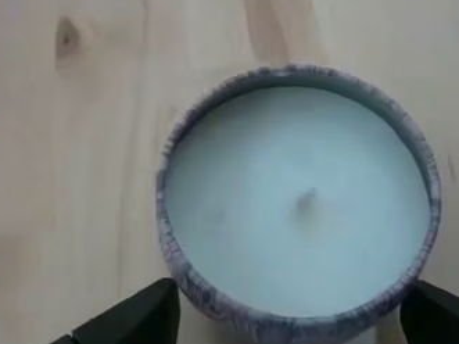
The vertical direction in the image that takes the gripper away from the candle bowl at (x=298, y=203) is down.
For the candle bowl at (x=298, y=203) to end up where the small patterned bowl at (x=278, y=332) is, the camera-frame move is 0.5 centimetres left, 2.5 centimetres down and 1.0 centimetres back.
